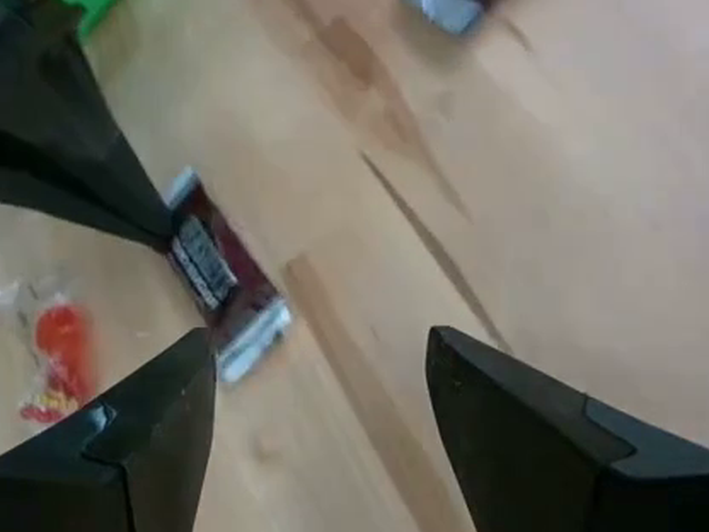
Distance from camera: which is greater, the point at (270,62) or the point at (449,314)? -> the point at (270,62)
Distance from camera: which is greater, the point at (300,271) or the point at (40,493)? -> the point at (300,271)
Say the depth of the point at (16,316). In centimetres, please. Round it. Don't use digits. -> twenty-three centimetres
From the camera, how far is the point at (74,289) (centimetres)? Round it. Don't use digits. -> twenty-two centimetres
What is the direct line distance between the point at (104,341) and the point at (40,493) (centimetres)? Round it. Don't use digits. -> eighteen centimetres
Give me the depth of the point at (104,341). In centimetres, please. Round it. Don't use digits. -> twenty centimetres
